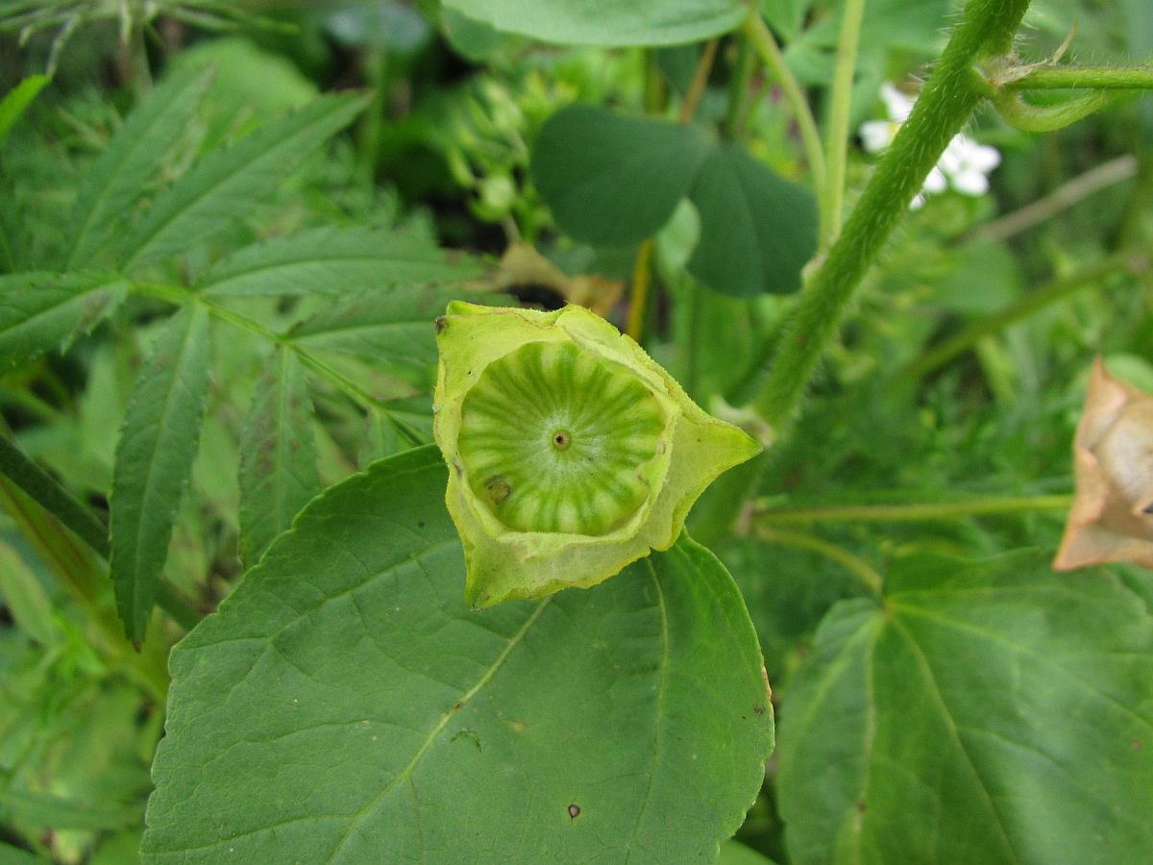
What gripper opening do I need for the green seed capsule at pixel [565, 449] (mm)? 18 mm.
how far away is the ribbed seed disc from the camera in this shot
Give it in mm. 80 mm.
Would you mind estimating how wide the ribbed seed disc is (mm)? 11 mm.
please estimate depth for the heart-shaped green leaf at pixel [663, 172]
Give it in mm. 111 mm.
